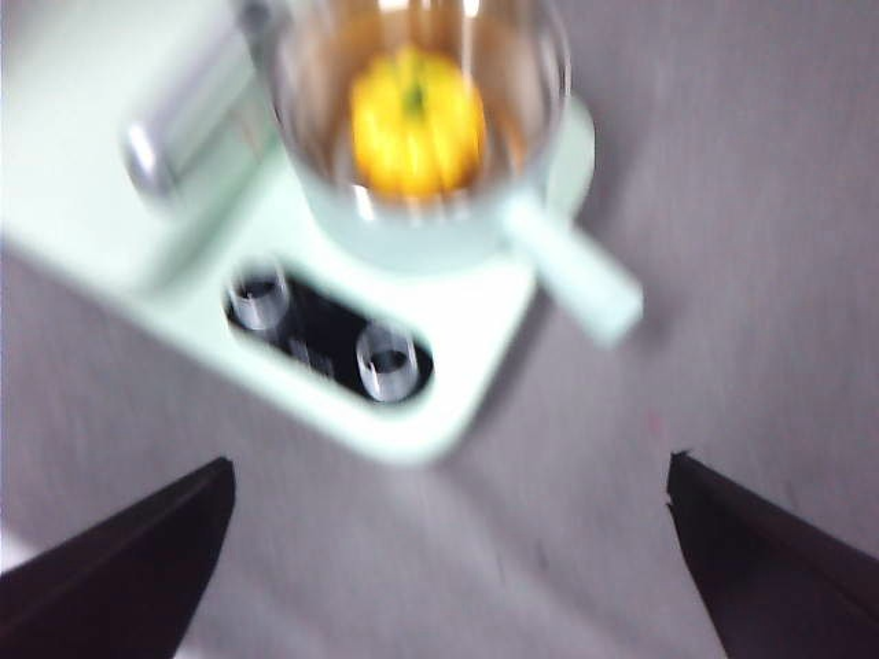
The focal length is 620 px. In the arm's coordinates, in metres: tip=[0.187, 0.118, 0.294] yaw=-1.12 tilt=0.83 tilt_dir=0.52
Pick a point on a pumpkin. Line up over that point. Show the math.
Pumpkin: pixel (416, 121)
Spot straight below the gripper: (479, 580)
Offset right in the picture ≈ -0.032 m
Offset up in the picture ≈ 0.234 m
Picture right, in the arm's axes = (cos(yaw), sin(yaw)) = (cos(-1.12), sin(-1.12)) = (0.436, -0.900)
Picture up, in the arm's axes = (-sin(yaw), cos(yaw)) = (0.900, 0.436)
Move = offset right * picture right + offset up * picture up = -0.032 * (0.436, -0.900) + 0.234 * (0.900, 0.436) = (0.197, 0.131) m
New position = tip + move = (0.187, 0.118) + (0.197, 0.131) = (0.384, 0.249) m
Distance to move = sqrt(0.197^2 + 0.131^2) = 0.237 m
Lined up already (within 0.02 m)? 0.237 >= 0.02, so no
